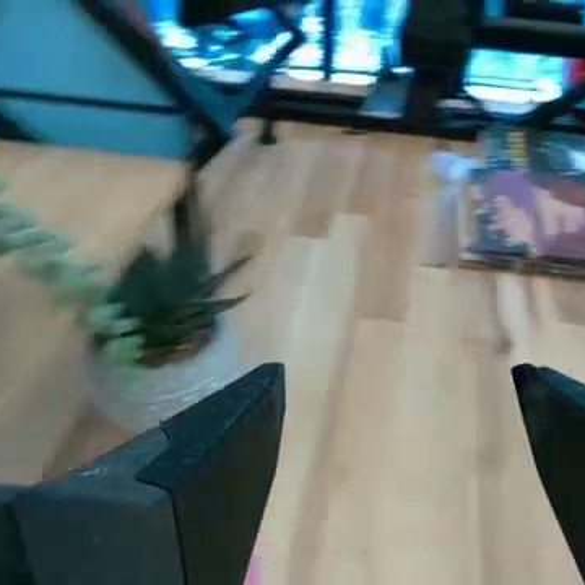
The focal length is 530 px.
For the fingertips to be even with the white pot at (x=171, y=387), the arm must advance 18.7 centimetres.
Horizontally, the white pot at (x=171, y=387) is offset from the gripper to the left.
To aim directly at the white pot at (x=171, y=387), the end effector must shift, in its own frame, down.
